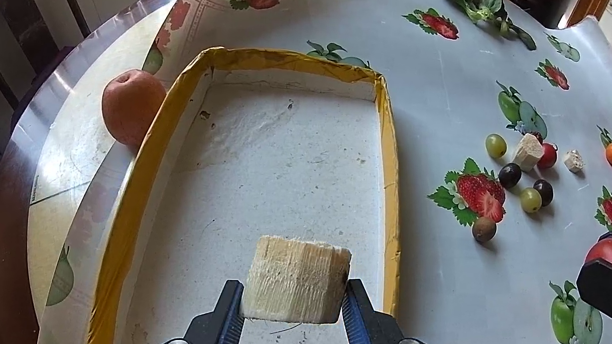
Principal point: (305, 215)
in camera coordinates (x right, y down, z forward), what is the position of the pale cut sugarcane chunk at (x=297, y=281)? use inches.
(0.1, 0.9, 4.0)
